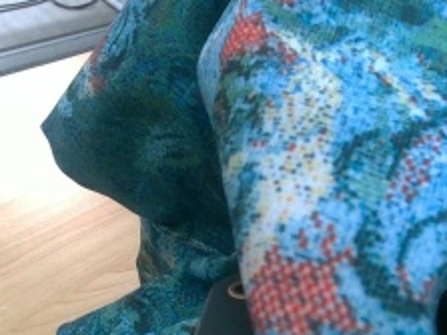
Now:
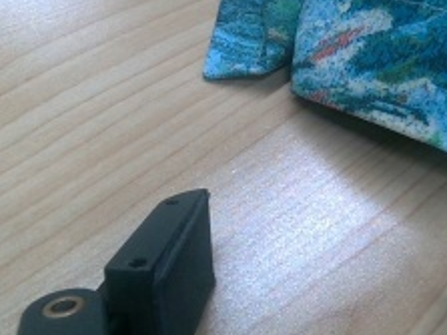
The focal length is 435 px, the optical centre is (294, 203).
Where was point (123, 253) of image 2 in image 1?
on the gripper
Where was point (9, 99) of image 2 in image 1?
out of view
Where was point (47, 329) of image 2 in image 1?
on the gripper
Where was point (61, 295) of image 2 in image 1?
on the gripper
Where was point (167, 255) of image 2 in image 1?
on the gripper
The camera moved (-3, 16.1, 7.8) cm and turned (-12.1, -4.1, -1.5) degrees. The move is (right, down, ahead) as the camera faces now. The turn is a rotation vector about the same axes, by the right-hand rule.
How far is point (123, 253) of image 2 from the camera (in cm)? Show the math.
Match in image 1: it moves with the camera, so can't triangulate
Depth by eye ≈ 6.3 cm
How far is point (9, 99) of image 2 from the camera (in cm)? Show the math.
Match in image 1: out of view, so can't triangulate
Depth by eye ≈ 12.8 cm
